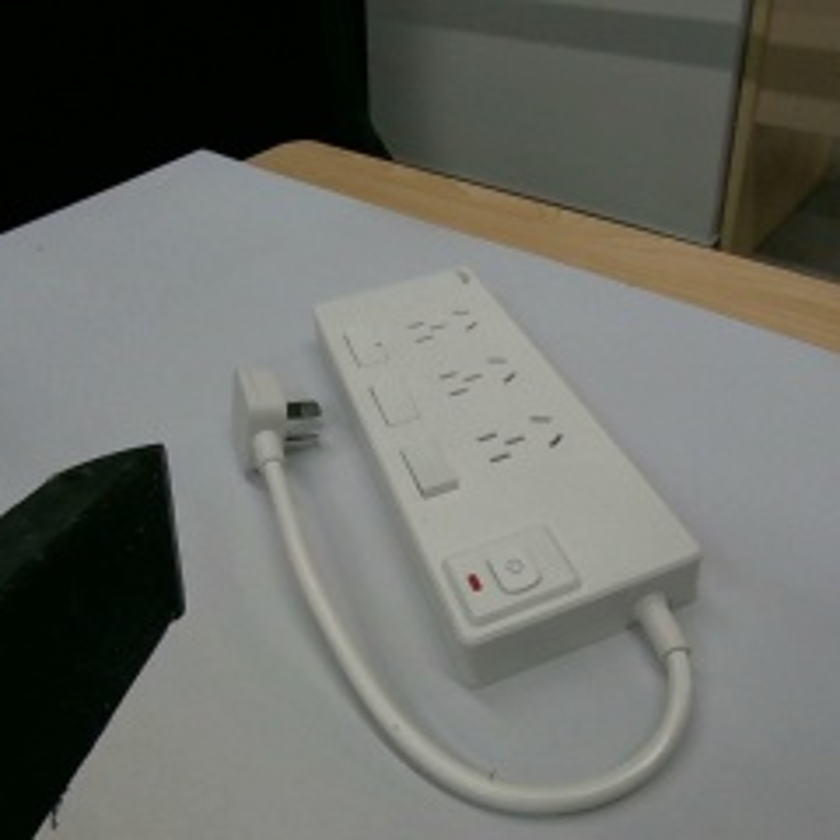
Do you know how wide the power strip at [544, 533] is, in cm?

about 8.5 cm

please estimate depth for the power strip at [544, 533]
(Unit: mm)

about 258 mm

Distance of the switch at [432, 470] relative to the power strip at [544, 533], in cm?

about 5.0 cm

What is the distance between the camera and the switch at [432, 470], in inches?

about 11.1 in

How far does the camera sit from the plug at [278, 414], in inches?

about 12.2 in

